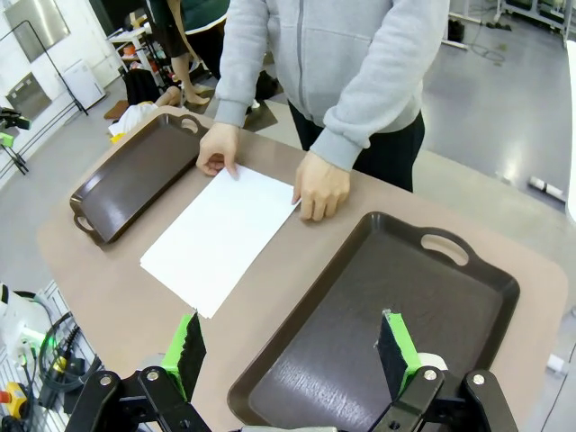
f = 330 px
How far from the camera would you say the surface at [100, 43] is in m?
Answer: 3.18 m.
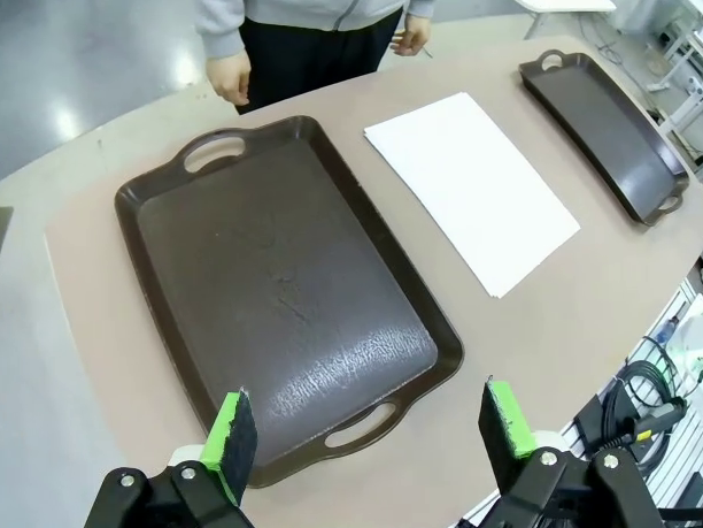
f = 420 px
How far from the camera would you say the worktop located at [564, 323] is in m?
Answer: 0.52 m.
